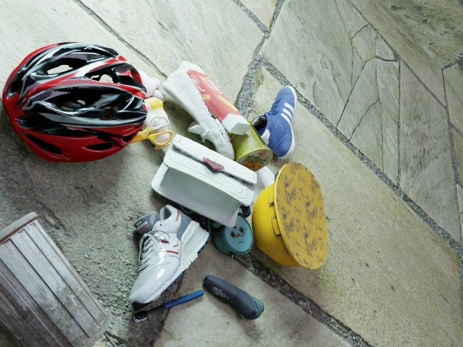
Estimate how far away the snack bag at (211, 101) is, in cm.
106.7
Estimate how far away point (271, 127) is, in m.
1.176
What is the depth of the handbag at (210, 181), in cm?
92.4
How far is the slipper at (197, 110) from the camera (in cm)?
103.4
